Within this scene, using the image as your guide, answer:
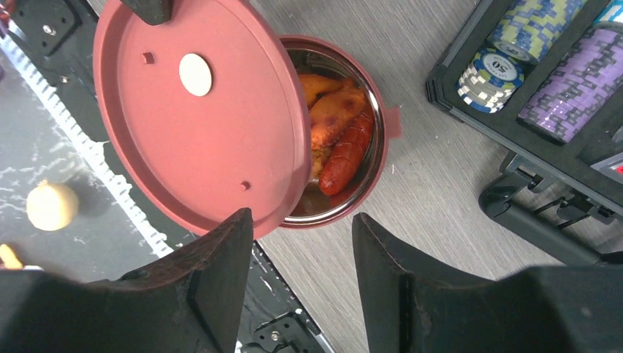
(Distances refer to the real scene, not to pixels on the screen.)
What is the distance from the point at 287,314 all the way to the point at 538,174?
0.301 m

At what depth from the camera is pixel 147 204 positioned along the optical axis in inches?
15.47

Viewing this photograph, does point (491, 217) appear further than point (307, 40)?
Yes

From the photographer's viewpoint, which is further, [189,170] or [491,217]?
[491,217]

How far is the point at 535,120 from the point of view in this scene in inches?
8.79

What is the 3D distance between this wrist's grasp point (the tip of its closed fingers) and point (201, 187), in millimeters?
80

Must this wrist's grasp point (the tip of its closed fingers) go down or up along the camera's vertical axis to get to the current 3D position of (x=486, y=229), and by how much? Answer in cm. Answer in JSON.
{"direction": "down", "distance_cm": 3.1}

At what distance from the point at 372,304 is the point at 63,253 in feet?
1.660

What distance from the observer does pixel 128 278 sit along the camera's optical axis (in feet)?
0.232

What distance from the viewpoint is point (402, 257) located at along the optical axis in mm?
88

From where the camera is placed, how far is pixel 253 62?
0.143 m

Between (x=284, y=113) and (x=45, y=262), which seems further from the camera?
(x=45, y=262)

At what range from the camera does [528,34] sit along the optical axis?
0.209m

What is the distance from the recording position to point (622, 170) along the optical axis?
9.14 inches

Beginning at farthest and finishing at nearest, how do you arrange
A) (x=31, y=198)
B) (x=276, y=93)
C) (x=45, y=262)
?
1. (x=45, y=262)
2. (x=31, y=198)
3. (x=276, y=93)

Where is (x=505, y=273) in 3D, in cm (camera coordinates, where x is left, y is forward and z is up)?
(-20.1, 31.9, -9.4)

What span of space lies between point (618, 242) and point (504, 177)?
13.5 centimetres

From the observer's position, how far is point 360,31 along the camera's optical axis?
293 mm

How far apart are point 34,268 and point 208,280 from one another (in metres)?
0.529

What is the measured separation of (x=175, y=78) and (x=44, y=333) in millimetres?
158

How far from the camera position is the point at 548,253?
0.950 ft

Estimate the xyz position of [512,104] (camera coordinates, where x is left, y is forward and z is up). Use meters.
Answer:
(-0.153, 0.236, 0.057)

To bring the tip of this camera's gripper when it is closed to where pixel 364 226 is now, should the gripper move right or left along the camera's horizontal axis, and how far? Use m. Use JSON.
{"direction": "right", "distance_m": 0.024}

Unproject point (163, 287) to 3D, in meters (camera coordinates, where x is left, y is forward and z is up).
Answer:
(0.027, 0.059, -0.020)

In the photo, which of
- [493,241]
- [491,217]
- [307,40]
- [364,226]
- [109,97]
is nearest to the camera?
[364,226]

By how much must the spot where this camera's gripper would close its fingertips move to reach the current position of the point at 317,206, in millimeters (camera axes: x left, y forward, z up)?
(-11, 118, -4)

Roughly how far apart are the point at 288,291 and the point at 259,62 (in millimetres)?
305
